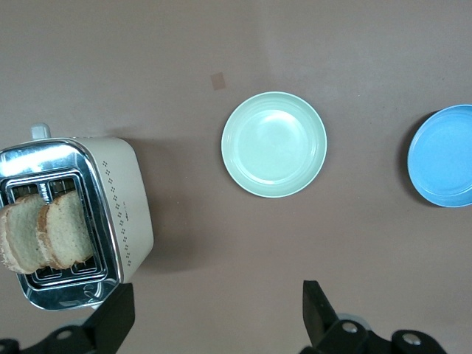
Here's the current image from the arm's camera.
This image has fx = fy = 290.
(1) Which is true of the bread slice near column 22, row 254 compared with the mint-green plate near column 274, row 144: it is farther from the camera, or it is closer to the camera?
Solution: Closer.
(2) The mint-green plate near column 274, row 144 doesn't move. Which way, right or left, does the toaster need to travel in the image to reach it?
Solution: Right.
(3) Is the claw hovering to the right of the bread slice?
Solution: Yes.
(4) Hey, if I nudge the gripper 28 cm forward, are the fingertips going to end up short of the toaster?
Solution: No.
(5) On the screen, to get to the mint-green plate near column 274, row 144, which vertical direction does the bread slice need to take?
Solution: Up.
